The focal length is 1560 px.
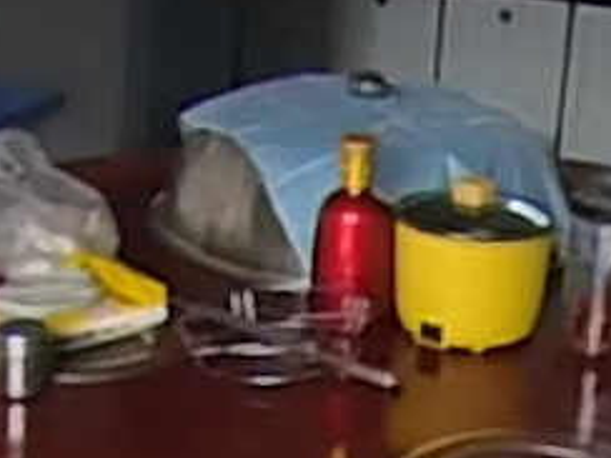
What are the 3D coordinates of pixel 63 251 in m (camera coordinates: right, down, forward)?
(-0.252, 0.023, 1.622)

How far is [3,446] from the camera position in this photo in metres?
1.397

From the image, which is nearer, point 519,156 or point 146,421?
point 146,421

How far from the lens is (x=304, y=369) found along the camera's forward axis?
149.0 cm

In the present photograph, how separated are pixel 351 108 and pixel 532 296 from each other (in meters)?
0.346

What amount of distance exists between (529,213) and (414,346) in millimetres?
196

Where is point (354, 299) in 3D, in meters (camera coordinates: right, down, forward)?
(0.049, 0.071, 1.571)

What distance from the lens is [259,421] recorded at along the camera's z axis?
5.164ft

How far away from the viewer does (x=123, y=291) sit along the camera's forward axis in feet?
4.998

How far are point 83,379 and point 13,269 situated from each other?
18.8 cm

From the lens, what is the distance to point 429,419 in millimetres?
1554

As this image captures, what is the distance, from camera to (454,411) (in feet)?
5.112

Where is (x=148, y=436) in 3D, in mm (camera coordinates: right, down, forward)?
(-151, 200, 1504)

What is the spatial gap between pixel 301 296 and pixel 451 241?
0.567 ft

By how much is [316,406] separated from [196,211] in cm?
28.0

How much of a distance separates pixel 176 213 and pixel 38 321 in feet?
1.491

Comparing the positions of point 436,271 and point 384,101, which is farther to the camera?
point 384,101

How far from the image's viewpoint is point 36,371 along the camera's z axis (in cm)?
140.5

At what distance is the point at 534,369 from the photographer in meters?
1.552

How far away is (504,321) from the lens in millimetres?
1542

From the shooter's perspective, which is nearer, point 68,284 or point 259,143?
point 68,284
